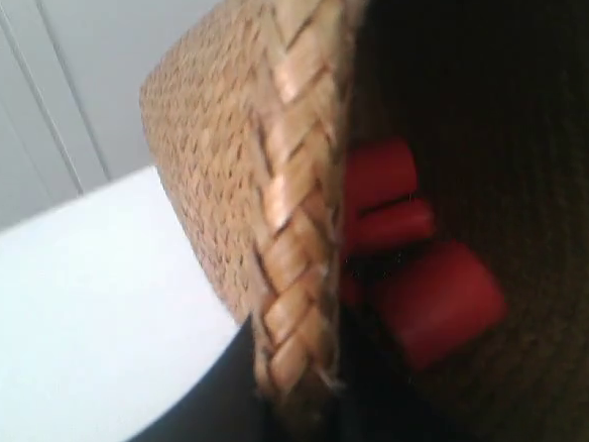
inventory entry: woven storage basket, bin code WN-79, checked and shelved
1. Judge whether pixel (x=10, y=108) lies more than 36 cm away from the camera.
Yes.
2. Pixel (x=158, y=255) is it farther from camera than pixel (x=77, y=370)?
Yes.
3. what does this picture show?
a close-up of a woven straw-coloured basket with some red, rounded objects inside it.
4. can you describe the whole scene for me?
a woven basket with a braided rim fills much of the view, tilted so you can see its dark inside, where a few red cylinder-like objects sit. it's on a white surface, with a pale grooved panel behind it at the upper left. the bottom of the image has some dark, blurry shapes.
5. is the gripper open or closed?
can't tell from this view
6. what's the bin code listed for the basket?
the bin code is WN-79.
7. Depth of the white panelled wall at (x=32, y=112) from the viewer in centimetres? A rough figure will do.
Roughly 60 cm.
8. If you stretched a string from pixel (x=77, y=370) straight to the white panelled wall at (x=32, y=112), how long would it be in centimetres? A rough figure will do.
Roughly 32 cm.
